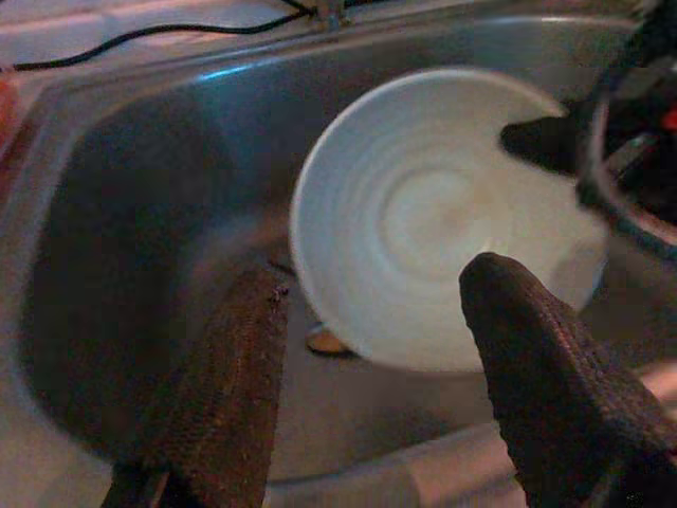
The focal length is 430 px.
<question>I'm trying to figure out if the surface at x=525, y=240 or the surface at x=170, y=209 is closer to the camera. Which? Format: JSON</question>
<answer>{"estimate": "surface at x=525, y=240"}</answer>
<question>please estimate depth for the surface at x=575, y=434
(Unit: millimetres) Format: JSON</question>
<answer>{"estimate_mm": 62}</answer>
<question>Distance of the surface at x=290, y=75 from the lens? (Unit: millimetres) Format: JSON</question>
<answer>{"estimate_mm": 386}</answer>
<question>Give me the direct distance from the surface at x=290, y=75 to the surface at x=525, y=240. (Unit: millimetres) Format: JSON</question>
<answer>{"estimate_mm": 255}</answer>
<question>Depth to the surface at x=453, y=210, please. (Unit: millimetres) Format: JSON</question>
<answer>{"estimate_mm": 273}</answer>
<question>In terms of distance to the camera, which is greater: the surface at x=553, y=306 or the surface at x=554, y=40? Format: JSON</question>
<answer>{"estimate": "surface at x=554, y=40"}</answer>
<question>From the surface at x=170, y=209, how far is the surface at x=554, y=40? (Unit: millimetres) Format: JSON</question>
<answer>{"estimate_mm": 394}</answer>
